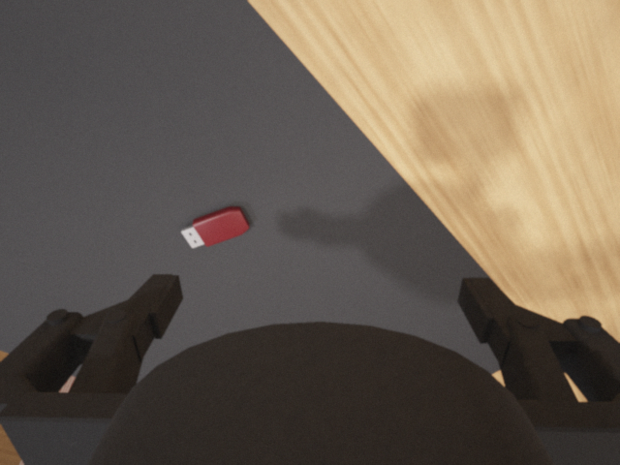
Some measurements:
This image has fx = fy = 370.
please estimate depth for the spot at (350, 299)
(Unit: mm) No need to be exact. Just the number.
289
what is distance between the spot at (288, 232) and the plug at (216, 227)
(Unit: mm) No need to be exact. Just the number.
47
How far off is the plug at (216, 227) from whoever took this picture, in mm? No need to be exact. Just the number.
225
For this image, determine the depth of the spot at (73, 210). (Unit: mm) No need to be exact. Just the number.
215
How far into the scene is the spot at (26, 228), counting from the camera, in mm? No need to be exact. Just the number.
217
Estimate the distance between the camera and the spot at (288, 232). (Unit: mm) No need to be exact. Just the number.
244
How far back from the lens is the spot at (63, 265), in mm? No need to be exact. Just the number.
236
